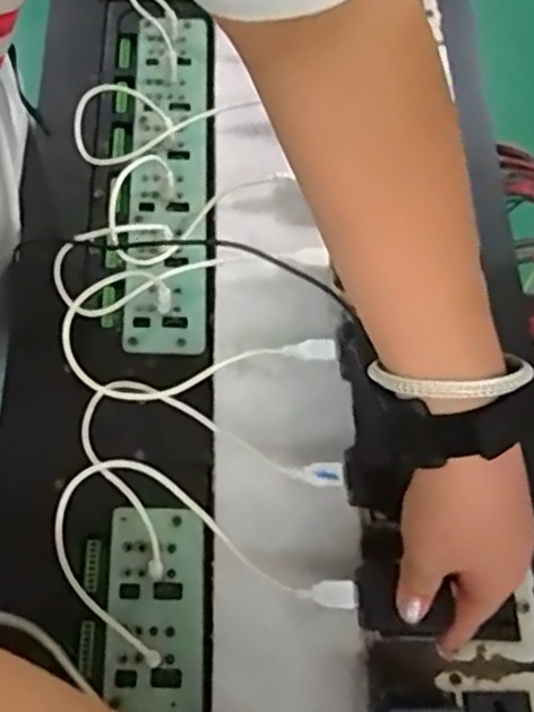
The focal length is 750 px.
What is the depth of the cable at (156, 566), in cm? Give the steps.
Opposite edges: (96, 462), (355, 608)
True size ≈ 17.7 cm
Size in pixels = √((355 − 96)² + (608 − 462)²) = 297 px
Distance = focal length × true size ÷ size in pixels = 750 × 17.7 ÷ 297 = 44.7 cm
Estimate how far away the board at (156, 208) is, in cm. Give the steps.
Opposite edges: (179, 20), (175, 355)
True size ≈ 27.0 cm
Size in pixels = √((179 − 175)² + (355 − 20)²) = 335 px
Distance = focal length × true size ÷ size in pixels = 750 × 27.0 ÷ 335 = 60.4 cm
